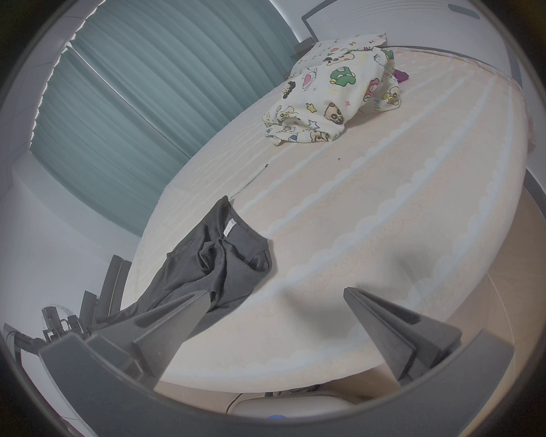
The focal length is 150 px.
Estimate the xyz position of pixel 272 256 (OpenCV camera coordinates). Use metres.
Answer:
(0.000, 0.046, 0.175)

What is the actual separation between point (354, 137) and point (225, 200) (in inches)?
10.22

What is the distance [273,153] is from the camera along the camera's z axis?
31.3 centimetres

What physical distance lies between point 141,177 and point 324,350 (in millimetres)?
2206

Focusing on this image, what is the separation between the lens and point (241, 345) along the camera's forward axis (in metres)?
0.13

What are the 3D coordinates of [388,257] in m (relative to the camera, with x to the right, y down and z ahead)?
(0.101, 0.034, 0.106)

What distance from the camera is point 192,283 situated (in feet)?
0.71

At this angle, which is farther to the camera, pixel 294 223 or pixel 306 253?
pixel 294 223

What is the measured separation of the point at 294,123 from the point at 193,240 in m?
0.32

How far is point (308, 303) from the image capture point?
12.4cm

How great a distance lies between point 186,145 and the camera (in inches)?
53.53

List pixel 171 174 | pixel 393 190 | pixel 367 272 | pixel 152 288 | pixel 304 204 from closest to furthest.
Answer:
pixel 367 272 → pixel 393 190 → pixel 304 204 → pixel 152 288 → pixel 171 174

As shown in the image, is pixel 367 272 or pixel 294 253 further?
pixel 294 253

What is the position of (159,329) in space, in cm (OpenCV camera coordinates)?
(-4.9, 4.8, 4.5)

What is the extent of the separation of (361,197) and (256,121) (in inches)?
24.12

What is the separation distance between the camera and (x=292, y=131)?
11.39 inches

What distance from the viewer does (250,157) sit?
1.220 ft

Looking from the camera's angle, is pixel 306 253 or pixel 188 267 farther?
pixel 188 267

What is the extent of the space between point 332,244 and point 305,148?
0.20 meters

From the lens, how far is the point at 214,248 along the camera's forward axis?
23.1cm

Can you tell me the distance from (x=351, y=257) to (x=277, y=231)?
0.318ft

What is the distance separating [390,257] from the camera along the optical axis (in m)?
0.10

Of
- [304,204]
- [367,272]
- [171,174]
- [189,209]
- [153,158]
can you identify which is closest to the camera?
[367,272]
